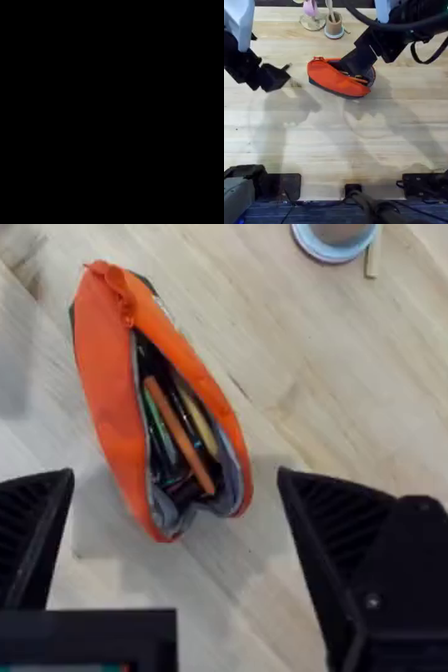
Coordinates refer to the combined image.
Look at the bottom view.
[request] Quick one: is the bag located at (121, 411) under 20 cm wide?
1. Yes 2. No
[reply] 1. Yes
